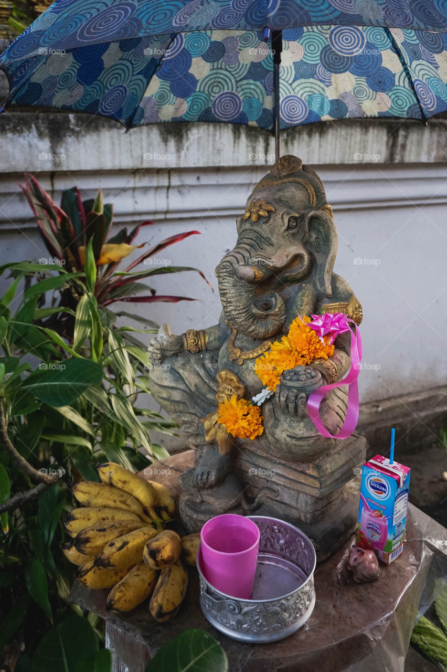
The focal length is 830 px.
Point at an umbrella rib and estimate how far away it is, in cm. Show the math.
Position in the image: (406, 73)
Opposite edges: (388, 28), (426, 125)
Apparent span = √((426 - 388)² + (125 - 28)²) = 104 px
Physical span ≈ 13.6 cm
Distance = focal length · physical span / apparent span = 830 · 13.6 / 104 = 108.5 cm
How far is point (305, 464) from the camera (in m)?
1.02
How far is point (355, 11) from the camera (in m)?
0.74
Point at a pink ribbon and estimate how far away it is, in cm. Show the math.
Position in the image: (346, 380)
Opposite edges: (336, 438), (340, 313)
Apparent span = √((340 - 336)² + (438 - 313)²) = 125 px
Physical span ≈ 15.0 cm
Distance = focal length · physical span / apparent span = 830 · 15.0 / 125 = 99.6 cm
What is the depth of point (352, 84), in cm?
117.4
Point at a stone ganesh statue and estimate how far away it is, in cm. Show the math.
Position in the image: (230, 357)
Opposite edges: (259, 511), (280, 158)
Apparent span = √((280 - 259)² + (511 - 158)²) = 354 px
Physical span ≈ 44.2 cm
Distance = focal length · physical span / apparent span = 830 · 44.2 / 354 = 103.6 cm
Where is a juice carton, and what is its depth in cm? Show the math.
Position in the image: (382, 507)
Opposite edges: (381, 559), (385, 458)
Apparent span = √((385 - 381)² + (559 - 458)²) = 101 px
Physical span ≈ 12.1 cm
Distance = focal length · physical span / apparent span = 830 · 12.1 / 101 = 99.4 cm
